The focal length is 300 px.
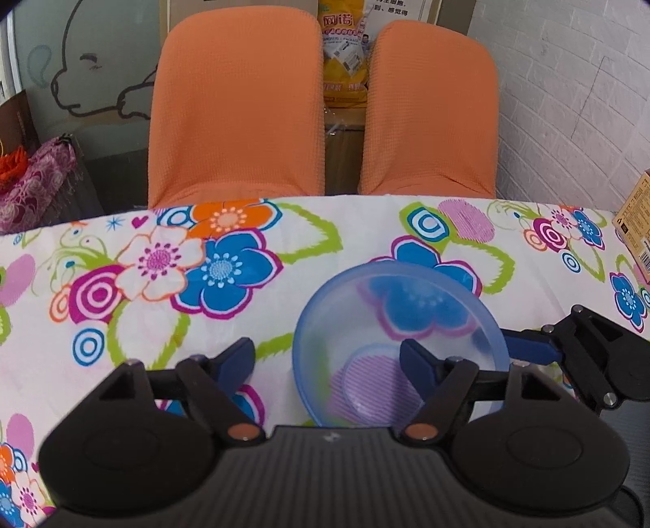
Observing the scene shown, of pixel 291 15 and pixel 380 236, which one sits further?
pixel 291 15

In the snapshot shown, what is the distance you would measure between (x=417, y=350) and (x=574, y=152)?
2.567 feet

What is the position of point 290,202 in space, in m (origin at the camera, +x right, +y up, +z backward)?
(-0.037, 0.055, -0.239)

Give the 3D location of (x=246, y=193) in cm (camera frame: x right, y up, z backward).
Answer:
(-18.8, 16.2, -60.2)

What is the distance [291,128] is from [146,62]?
0.81m

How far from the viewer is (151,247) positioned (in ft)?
0.64

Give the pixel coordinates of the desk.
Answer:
(122, 284)

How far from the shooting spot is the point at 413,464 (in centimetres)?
4.9

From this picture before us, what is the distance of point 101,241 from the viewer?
19.2 centimetres

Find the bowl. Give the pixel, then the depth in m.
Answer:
(400, 321), 0.159 m

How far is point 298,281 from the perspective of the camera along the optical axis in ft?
0.63

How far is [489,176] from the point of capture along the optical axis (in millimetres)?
725

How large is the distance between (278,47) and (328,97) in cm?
42.4

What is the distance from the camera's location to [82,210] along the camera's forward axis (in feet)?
3.06

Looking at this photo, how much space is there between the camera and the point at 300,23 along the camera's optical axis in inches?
17.19

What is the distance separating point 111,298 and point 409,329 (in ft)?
0.63

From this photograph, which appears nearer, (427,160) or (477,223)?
(477,223)

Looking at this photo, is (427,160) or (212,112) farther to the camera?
(427,160)

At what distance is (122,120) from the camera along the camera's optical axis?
0.89 meters
